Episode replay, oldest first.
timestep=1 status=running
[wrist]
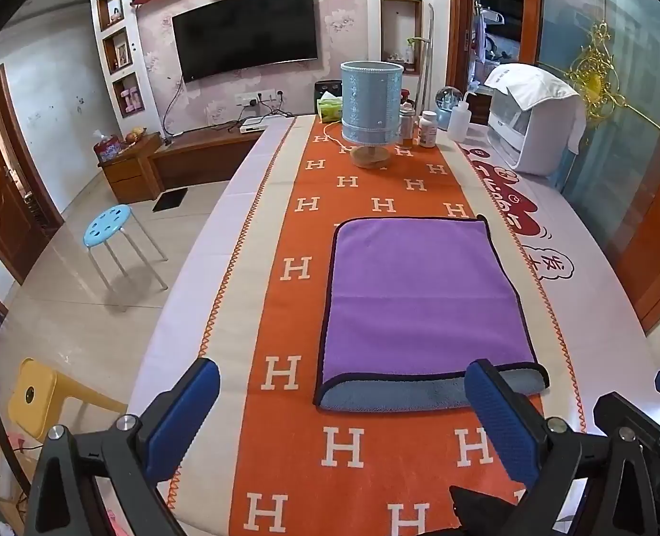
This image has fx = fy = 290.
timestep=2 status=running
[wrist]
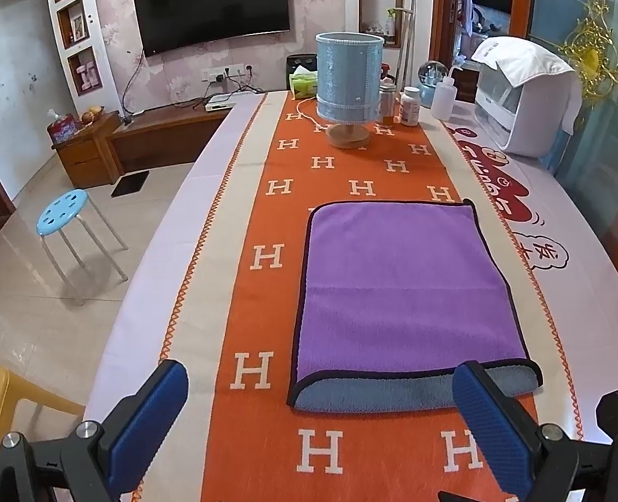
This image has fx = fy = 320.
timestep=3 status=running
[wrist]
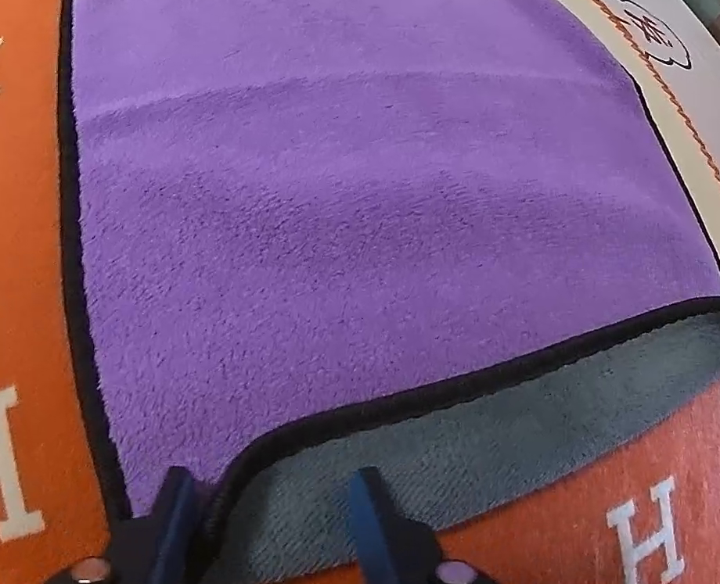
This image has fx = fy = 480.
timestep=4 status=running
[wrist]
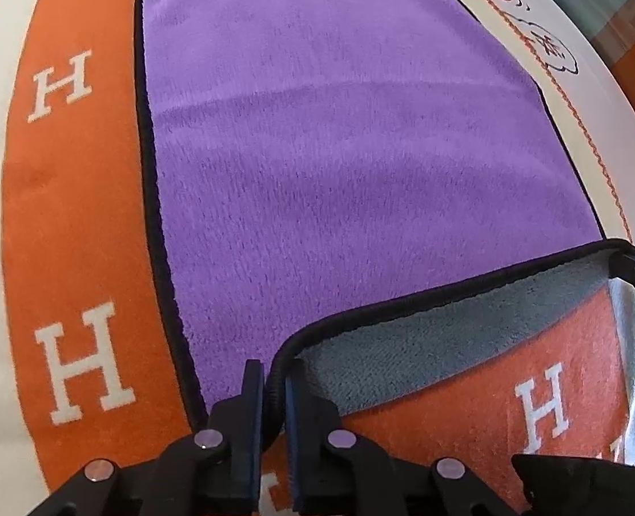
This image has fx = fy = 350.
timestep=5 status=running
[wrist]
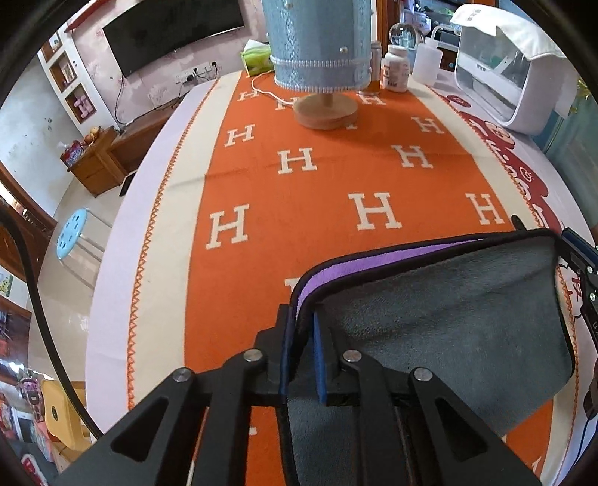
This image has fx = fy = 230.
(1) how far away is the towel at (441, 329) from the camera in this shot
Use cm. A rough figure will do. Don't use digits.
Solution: fourteen centimetres
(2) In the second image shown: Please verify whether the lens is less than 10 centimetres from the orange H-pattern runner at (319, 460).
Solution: no
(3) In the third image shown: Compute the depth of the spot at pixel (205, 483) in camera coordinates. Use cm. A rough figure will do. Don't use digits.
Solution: twelve centimetres
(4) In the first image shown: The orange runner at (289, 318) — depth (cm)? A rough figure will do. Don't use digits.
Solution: forty centimetres
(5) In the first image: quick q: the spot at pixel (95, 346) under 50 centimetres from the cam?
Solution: no
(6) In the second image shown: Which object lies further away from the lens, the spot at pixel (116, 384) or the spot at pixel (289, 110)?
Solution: the spot at pixel (289, 110)
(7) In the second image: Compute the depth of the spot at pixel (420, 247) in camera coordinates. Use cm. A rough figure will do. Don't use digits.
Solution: forty-five centimetres
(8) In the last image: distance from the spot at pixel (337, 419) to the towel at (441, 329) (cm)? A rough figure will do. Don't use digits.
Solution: ten centimetres
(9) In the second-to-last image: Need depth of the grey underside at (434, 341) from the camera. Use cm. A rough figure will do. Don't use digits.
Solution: sixteen centimetres
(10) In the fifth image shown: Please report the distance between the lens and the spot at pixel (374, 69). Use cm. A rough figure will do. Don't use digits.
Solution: twenty-nine centimetres
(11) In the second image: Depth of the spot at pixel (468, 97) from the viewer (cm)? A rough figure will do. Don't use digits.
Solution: one hundred forty-nine centimetres
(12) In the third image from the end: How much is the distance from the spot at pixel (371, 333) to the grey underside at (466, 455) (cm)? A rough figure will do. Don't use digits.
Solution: five centimetres
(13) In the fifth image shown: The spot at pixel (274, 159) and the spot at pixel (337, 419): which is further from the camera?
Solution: the spot at pixel (274, 159)
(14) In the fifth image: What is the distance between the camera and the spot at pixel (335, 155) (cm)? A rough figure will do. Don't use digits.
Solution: twenty-six centimetres
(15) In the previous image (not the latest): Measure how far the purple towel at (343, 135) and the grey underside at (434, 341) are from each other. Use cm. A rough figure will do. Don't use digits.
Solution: eleven centimetres
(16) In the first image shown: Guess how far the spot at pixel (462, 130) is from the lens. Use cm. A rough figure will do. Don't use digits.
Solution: seventy-seven centimetres
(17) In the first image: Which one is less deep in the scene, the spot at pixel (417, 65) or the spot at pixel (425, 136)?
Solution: the spot at pixel (425, 136)
